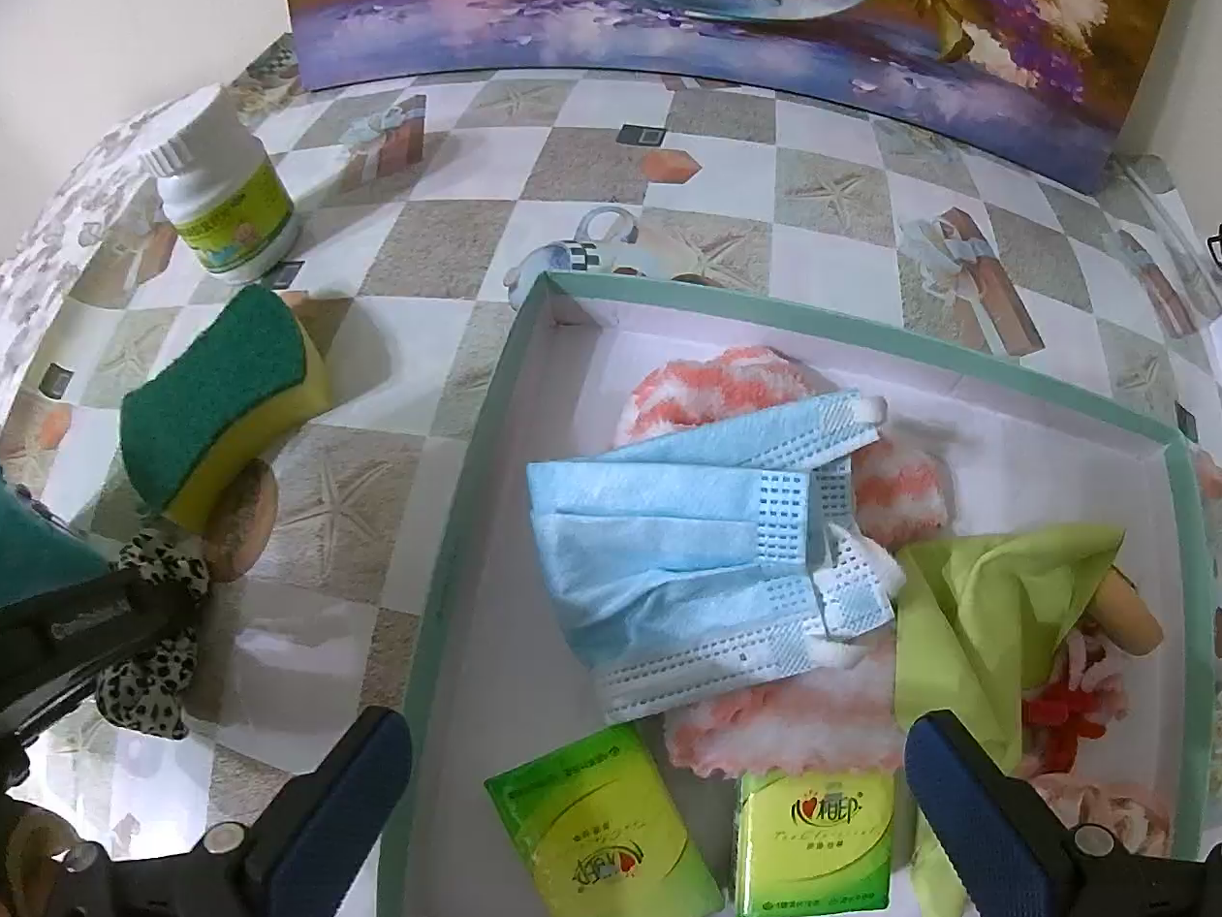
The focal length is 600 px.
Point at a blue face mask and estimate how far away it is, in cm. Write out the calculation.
Position in the image: (704, 559)
Edge pixels: (552, 598), (855, 527)
Apparent span = √((855 − 552)² + (598 − 527)²) = 311 px
Actual span ≈ 8.0 cm
Depth = focal length × actual span / apparent span = 600 × 8.0 / 311 = 15.4 cm
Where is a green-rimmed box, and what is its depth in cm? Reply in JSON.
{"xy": [1032, 451], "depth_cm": 21.2}
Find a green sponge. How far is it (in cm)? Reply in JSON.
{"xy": [246, 380], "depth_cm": 18.5}
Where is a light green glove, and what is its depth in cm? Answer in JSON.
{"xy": [984, 608], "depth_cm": 16.9}
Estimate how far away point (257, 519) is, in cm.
19.8
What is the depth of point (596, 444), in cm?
20.7
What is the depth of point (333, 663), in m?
0.183
